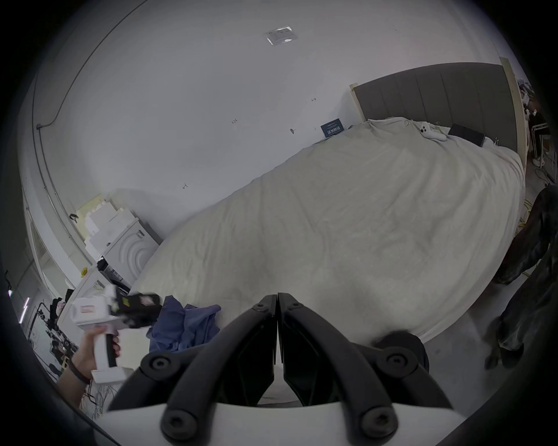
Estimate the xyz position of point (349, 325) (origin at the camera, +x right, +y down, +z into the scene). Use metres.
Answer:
(0.102, 0.149, 0.198)

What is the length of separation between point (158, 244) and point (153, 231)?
0.505 ft

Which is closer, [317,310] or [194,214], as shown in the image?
[317,310]

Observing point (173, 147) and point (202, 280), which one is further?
point (173, 147)

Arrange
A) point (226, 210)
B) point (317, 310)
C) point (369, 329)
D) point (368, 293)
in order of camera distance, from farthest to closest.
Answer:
point (226, 210) → point (317, 310) → point (368, 293) → point (369, 329)

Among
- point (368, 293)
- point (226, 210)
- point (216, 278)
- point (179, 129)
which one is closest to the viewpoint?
point (368, 293)

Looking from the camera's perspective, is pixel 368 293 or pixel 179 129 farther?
pixel 179 129

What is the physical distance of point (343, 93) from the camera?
99.3 centimetres

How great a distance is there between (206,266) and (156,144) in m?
1.229

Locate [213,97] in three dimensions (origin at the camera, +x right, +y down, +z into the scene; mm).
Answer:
(-492, -937, 939)

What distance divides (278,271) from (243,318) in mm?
287

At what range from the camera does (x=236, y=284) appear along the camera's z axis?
384mm

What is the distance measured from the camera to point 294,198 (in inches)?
22.93

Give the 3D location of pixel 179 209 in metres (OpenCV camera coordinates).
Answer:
(-0.919, -0.126, 1.342)

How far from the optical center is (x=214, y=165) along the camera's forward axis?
3.939 feet

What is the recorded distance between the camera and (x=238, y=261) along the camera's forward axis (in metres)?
0.454

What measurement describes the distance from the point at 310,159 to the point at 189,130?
3.139 ft

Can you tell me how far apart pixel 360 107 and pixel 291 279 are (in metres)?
1.350

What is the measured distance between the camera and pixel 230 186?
1295mm

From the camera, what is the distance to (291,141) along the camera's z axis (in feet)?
3.860

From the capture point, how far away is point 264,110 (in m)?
1.040

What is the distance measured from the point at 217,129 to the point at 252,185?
0.545 m

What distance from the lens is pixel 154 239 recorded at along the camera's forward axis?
1351mm
